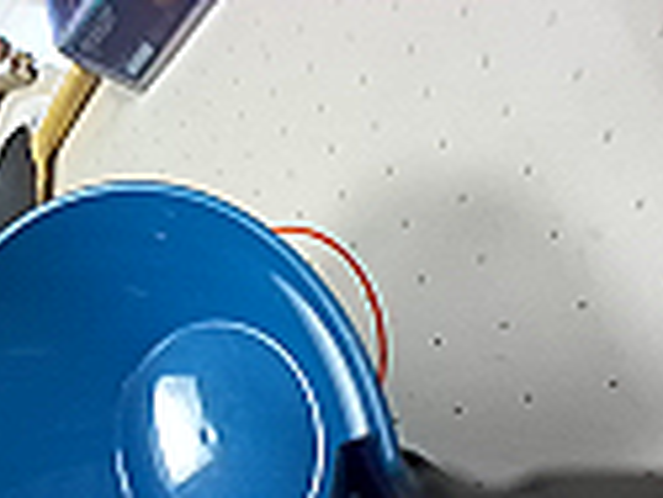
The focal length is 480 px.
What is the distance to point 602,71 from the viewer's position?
6.30 inches

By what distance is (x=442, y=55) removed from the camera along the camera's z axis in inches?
7.61

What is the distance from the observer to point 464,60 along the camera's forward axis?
0.616 ft

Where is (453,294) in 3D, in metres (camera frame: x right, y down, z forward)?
(0.044, 0.016, 0.177)

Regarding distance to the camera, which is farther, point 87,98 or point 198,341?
point 87,98

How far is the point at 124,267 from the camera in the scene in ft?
0.488

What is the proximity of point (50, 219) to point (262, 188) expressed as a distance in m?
0.119

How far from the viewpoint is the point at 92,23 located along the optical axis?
268mm

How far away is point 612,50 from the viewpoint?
159mm

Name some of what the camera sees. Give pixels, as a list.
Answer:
- thin red ring (352, 283)

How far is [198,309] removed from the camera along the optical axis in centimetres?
16.0

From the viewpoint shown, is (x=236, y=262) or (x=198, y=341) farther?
(x=198, y=341)

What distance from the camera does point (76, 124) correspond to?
0.368 m

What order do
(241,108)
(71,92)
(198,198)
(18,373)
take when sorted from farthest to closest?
(71,92) > (241,108) > (18,373) > (198,198)

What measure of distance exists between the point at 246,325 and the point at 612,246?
115 mm

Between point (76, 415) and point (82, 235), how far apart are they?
0.223ft

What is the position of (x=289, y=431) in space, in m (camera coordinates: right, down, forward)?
(-0.013, 0.056, 0.145)

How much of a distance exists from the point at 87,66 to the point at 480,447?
0.296 meters
